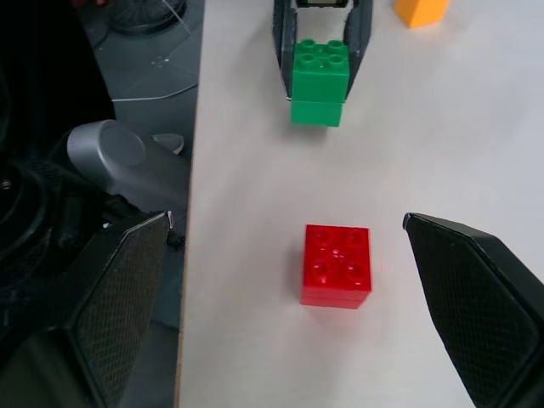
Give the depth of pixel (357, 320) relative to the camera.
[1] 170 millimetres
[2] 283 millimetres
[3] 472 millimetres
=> [1]
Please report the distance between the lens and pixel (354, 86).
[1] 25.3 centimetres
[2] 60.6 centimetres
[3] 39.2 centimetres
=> [1]
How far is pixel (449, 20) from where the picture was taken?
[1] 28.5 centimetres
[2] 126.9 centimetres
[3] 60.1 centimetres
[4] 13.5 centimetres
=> [1]
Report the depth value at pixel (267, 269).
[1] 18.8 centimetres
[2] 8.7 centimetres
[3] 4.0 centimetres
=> [1]
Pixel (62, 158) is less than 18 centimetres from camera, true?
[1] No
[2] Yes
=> [1]
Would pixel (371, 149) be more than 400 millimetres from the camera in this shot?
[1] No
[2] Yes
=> [1]
